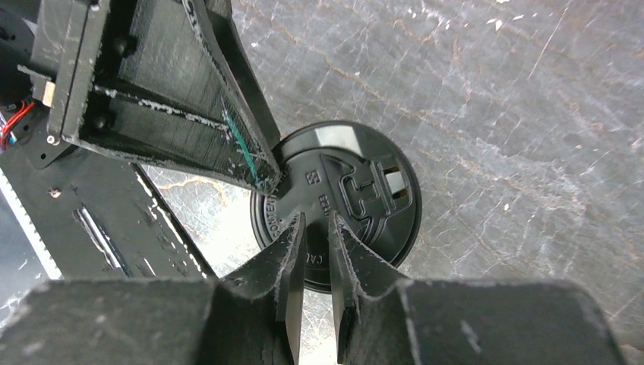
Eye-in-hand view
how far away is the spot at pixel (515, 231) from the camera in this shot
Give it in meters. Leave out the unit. 0.258
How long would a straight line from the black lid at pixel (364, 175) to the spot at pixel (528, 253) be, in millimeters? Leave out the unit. 180
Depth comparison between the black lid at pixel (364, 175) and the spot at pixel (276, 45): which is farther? spot at pixel (276, 45)
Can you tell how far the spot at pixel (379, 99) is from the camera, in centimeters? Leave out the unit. 29.1
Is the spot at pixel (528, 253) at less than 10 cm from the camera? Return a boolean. false
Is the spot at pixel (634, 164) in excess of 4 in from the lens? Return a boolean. true
